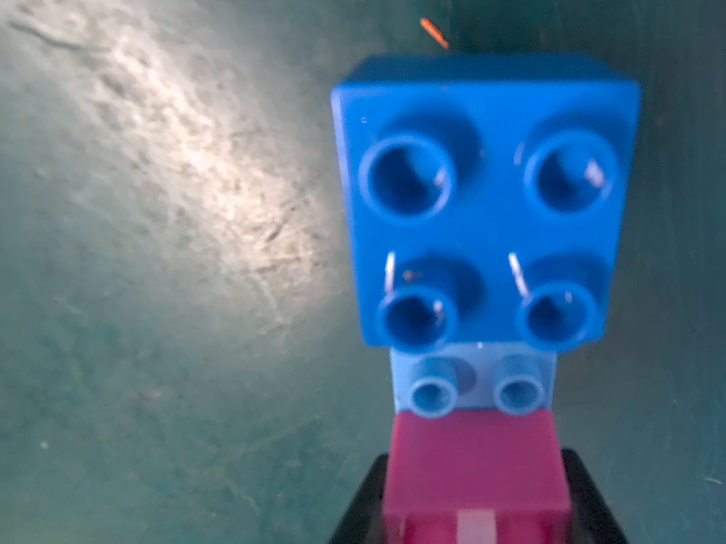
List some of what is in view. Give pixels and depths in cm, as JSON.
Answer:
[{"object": "light blue brick", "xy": [474, 386], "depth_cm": 8.4}, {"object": "pink brick", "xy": [474, 495], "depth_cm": 7.6}, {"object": "dark blue brick", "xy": [484, 189], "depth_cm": 5.9}]

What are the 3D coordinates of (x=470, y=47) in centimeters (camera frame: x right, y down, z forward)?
(1.9, -3.8, 7.6)

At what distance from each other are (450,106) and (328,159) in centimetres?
3.8

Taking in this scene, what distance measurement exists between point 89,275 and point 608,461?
0.449 feet

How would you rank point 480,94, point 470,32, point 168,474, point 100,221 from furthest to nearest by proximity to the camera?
point 168,474 → point 100,221 → point 470,32 → point 480,94

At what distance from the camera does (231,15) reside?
7.9 centimetres

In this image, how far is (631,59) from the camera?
0.073 m

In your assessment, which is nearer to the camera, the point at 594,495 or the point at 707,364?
the point at 594,495

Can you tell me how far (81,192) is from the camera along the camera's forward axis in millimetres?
98

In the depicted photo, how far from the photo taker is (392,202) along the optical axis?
60mm

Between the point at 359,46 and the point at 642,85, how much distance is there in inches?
2.10

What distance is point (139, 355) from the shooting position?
11.5cm

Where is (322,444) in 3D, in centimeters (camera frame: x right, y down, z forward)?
(-0.9, 4.2, 12.6)

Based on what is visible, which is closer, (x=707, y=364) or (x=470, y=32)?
(x=470, y=32)

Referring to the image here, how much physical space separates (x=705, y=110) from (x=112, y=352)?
0.444 feet

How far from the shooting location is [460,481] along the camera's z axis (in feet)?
0.258

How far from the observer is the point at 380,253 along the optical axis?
6.6 cm

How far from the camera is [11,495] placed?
141 millimetres
